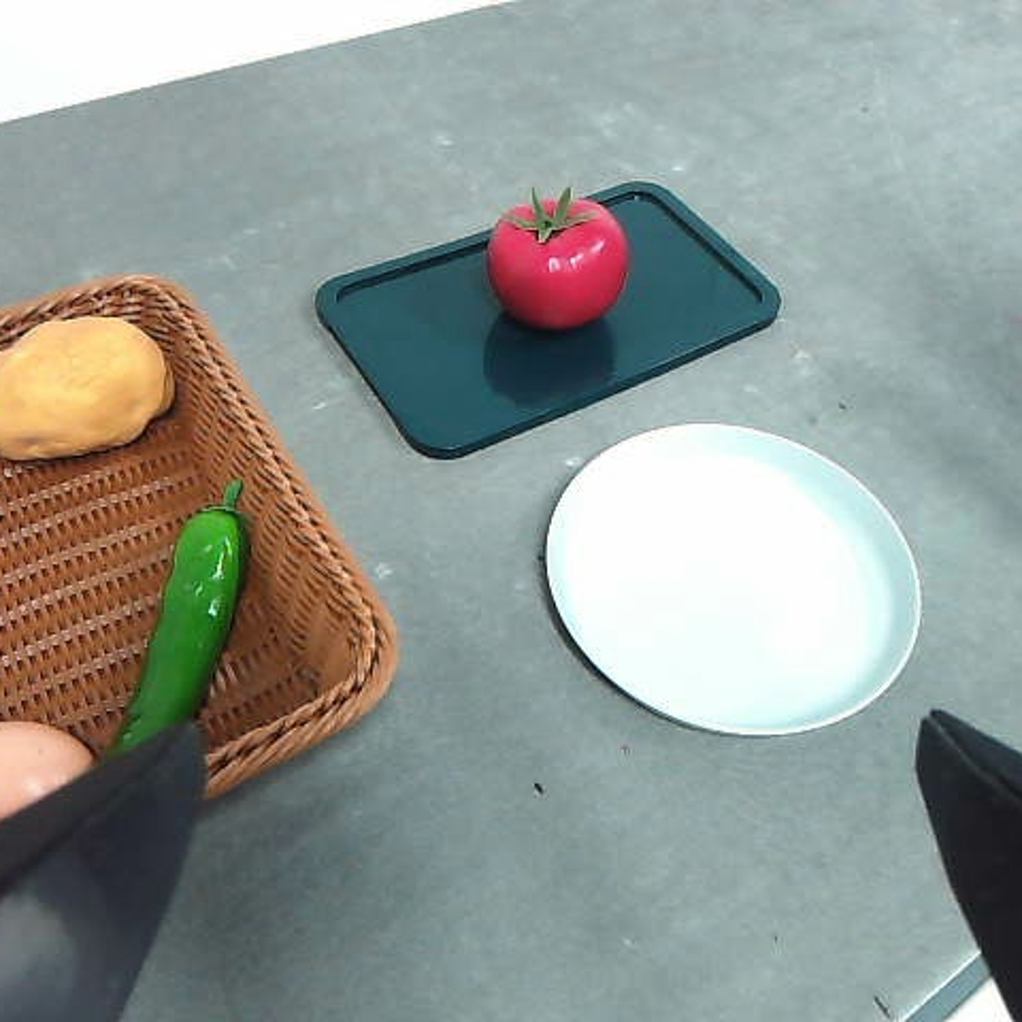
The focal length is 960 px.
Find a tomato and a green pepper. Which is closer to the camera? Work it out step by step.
Tomato: at (561, 260), depth ≈ 54.9 cm
Green pepper: at (190, 618), depth ≈ 41.7 cm
Compare the depths: 41.7 < 54.9
Answer: green pepper
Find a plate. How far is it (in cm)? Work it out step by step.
Location: (735, 578)
Endpoints: (548, 580), (920, 580)
Apparent size = 920 - 548 = 372 px
True size ≈ 18.8 cm
Distance = focal length * true size / apparent size = 960 * 18.8 / 372 = 48.5 cm
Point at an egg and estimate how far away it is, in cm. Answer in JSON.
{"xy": [9, 769], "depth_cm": 36.3}
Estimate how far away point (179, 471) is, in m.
0.503
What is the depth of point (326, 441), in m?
0.535
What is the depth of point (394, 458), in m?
0.531
